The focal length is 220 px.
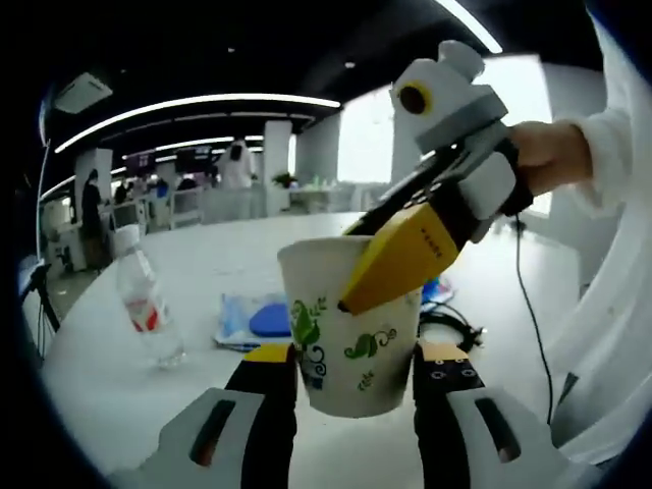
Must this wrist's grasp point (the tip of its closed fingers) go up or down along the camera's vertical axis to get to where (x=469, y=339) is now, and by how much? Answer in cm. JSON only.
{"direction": "down", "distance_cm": 7.6}

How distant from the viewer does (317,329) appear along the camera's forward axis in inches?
3.23

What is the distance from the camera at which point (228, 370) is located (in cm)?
20.2

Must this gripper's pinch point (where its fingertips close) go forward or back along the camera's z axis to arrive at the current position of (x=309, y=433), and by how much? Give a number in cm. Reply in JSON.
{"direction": "forward", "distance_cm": 2.0}

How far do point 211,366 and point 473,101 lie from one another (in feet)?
1.154

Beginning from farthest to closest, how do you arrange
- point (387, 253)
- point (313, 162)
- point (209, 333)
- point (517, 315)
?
point (313, 162), point (517, 315), point (209, 333), point (387, 253)

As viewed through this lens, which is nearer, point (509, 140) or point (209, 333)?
point (509, 140)

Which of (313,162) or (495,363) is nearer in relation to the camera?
(495,363)

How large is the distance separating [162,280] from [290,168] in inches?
231.58

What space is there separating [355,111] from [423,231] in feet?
14.743

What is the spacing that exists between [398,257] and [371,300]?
0.057ft

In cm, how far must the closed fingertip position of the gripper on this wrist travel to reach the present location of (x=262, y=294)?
29.7

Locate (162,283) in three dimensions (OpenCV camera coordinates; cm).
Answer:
(-42.3, 7.4, 35.6)

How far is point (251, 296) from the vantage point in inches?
14.30

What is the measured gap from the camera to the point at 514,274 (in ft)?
1.627

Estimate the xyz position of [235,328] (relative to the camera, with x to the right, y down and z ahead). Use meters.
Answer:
(-0.157, 0.109, 0.263)

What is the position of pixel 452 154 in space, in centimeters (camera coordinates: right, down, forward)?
(7.3, -6.7, 12.7)

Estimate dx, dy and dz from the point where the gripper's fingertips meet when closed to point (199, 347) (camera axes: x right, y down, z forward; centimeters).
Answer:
(-20.0, 8.2, 9.9)

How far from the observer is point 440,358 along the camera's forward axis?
82 mm

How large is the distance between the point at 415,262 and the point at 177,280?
1.706ft

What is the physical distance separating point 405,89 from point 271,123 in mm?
5858

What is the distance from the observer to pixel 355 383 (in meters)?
0.078

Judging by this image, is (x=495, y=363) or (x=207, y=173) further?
(x=207, y=173)

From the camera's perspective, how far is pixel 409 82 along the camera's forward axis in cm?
10.7

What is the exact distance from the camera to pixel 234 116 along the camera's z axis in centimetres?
376.9

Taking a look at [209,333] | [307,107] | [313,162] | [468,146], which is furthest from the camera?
[313,162]

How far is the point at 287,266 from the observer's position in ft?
0.300
